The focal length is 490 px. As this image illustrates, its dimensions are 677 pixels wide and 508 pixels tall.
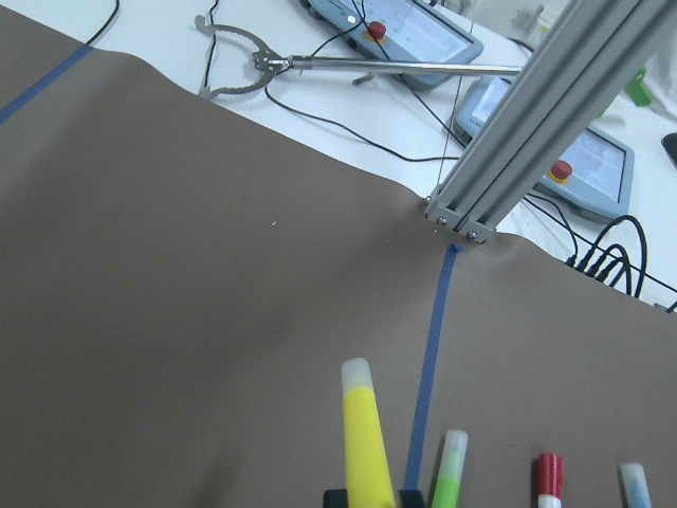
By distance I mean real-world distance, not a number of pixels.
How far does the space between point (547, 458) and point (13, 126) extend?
0.457 metres

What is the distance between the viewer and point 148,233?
34.9cm

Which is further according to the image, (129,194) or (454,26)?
(454,26)

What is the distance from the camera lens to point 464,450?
32.3 centimetres

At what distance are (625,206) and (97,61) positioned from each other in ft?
2.390

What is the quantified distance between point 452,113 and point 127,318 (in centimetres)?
64.0

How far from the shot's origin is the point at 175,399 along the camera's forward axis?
283 millimetres

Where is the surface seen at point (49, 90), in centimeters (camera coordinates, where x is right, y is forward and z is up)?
(-24.0, 40.6, 13.8)

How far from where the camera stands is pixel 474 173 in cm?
38.9

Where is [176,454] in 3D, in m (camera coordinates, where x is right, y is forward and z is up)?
(-0.088, 0.265, -0.107)

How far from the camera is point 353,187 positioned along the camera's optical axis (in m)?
0.455

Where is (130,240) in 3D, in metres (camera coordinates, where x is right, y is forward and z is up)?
(-0.144, 0.341, 0.011)

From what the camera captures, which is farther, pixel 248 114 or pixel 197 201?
pixel 248 114

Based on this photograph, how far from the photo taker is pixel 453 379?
14.05 inches

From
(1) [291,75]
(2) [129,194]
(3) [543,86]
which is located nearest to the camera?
(3) [543,86]

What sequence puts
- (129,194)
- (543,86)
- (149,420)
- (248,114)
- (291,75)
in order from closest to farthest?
(149,420), (543,86), (129,194), (248,114), (291,75)

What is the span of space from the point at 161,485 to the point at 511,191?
1.026 feet

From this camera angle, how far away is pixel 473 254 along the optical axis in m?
0.444

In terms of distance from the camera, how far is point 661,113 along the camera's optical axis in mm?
1167

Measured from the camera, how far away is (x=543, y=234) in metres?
0.694

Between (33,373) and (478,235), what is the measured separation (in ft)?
1.118

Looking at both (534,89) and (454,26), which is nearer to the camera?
(534,89)

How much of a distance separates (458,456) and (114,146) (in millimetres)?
344
